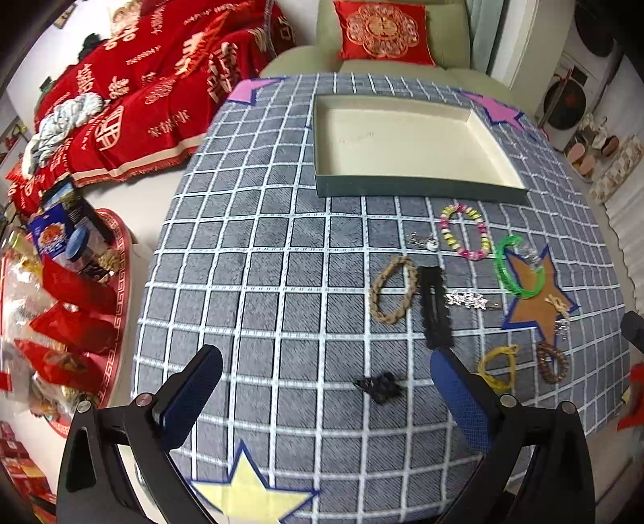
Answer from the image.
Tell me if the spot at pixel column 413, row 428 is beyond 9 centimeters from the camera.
yes
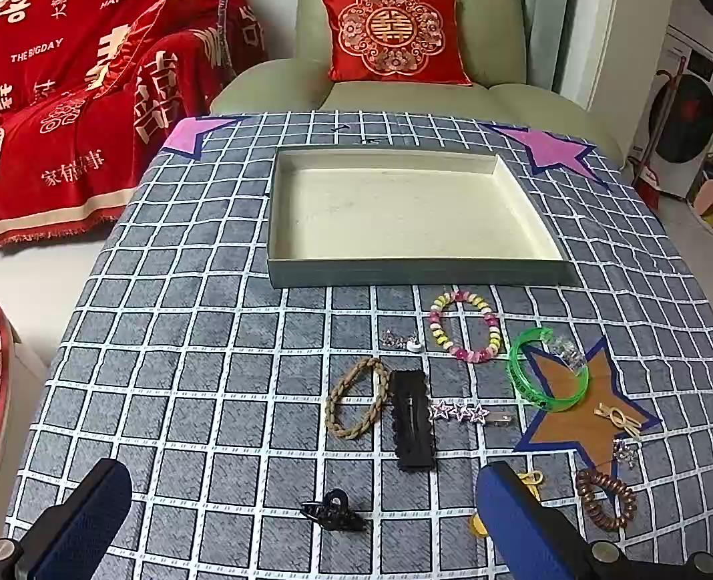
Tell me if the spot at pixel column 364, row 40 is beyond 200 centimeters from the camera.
no
